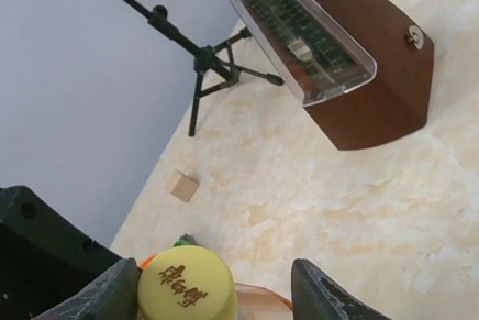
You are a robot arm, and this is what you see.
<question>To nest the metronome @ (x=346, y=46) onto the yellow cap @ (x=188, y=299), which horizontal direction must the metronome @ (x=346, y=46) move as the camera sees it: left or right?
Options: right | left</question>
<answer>left</answer>
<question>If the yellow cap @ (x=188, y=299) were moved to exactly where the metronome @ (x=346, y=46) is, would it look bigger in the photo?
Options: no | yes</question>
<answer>no</answer>
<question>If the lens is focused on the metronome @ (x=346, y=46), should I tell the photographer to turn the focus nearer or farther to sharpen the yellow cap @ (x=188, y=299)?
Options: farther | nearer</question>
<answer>nearer</answer>
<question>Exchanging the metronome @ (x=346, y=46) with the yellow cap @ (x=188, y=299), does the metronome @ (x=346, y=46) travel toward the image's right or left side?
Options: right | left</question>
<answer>left</answer>
